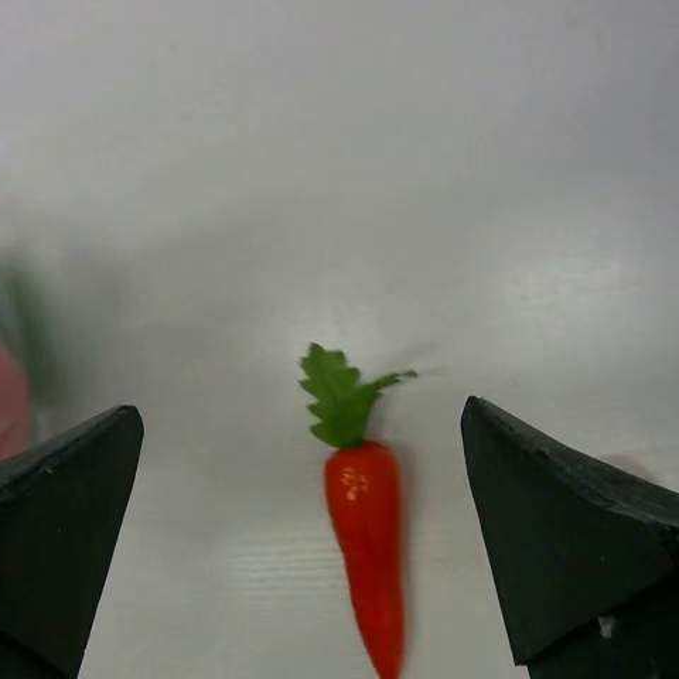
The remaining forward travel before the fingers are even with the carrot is 5.6cm.
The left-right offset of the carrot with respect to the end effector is 2.9cm to the right.
